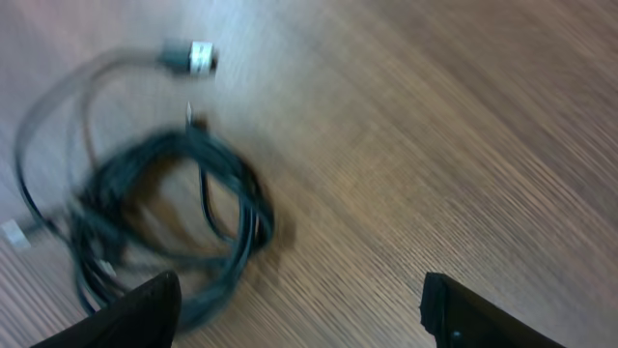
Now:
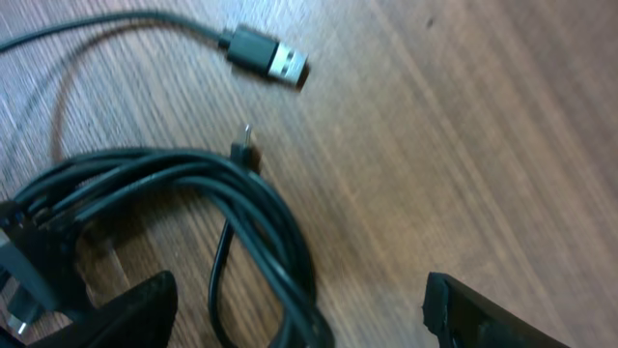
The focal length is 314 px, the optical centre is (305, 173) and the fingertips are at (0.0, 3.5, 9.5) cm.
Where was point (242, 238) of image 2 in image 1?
[210, 172]
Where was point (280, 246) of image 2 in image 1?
[228, 165]
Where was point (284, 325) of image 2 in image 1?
[240, 207]
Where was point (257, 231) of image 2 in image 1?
[216, 166]
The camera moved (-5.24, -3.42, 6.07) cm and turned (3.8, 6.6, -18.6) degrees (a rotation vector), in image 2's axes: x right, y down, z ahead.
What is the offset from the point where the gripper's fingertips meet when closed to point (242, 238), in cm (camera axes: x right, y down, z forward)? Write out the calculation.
In image 1: (210, 172)
Lens distortion: small
Without the rotation = (210, 172) rotated by (-3.8, -6.6, 18.6) degrees = (172, 155)
Parallax in y = 155 - 238 = -83 px
Pixels from centre = 155 - 173 = -18 px
Depth = (focal length · move down - pixels from centre · move ahead) / parallax = (314 · (-3.42) - (-18) · 6.07) / (-83) = (-1073.88 - (-109.26)) / (-83) = -964.62 / (-83) = 11.6 cm
Right of the camera = (x - centre x) · depth / focal length = (242 - 305) · 11.6 / 314 = -2.3 cm
Down from the camera = (y - centre y) · depth / focal length = (238 - 173) · 11.6 / 314 = 2.4 cm
From the fingertips = (right, down, depth) - fingertips = (-2.3, 2.4, 11.6) - (0.0, 3.5, 9.5) = (-2.3, -1.1, 2.1) cm
Is that point where the fingertips would close? no
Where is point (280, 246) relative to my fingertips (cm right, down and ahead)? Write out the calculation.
In image 1: (228, 165)
Lens distortion: small
Without the rotation = (228, 165) rotated by (-3.8, -6.6, 18.6) degrees = (193, 155)
Parallax in y = 155 - 246 = -91 px
Pixels from centre = 155 - 173 = -18 px
Depth = (focal length · move down - pixels from centre · move ahead) / parallax = (314 · (-3.42) - (-18) · 6.07) / (-91) = (-1073.88 - (-109.26)) / (-91) = -964.62 / (-91) = 10.6 cm
Right of the camera = (x - centre x) · depth / focal length = (280 - 305) · 10.6 / 314 = -0.8 cm
Down from the camera = (y - centre y) · depth / focal length = (246 - 173) · 10.6 / 314 = 2.5 cm
From the fingertips = (right, down, depth) - fingertips = (-0.8, 2.5, 10.6) - (0.0, 3.5, 9.5) = (-0.8, -1.0, 1.1) cm
Is that point where the fingertips would close? maybe
